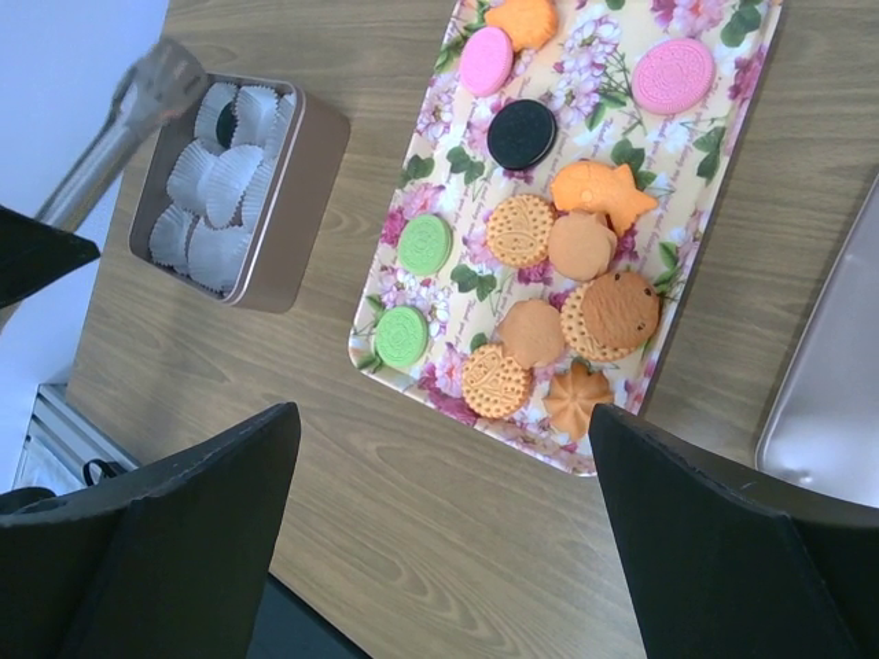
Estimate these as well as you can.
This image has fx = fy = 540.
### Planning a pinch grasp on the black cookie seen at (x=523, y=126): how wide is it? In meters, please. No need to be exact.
0.05 m

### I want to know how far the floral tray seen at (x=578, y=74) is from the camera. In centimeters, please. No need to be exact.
34 cm

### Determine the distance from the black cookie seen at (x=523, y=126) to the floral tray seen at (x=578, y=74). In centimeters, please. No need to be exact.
5 cm

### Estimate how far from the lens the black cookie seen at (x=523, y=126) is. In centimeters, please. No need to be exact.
35 cm

